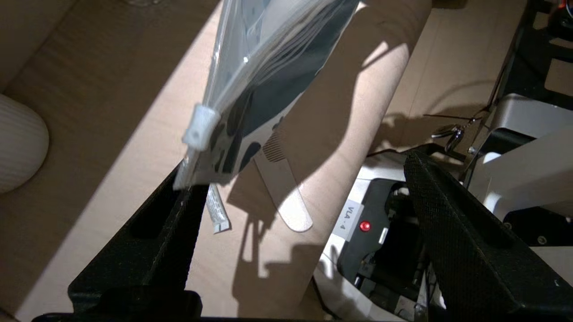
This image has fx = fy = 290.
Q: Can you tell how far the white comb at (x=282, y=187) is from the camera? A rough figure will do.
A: 26 cm
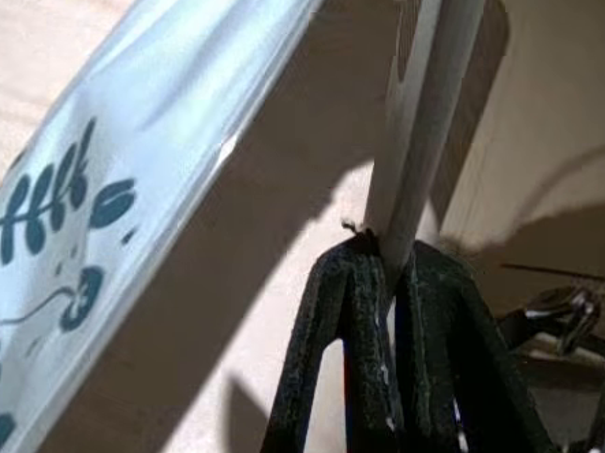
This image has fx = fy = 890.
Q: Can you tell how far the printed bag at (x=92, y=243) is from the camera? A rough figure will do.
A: 16 cm
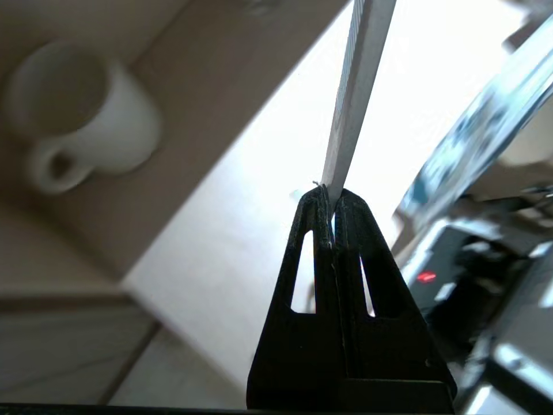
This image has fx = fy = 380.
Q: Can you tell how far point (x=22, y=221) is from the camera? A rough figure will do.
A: 36 cm
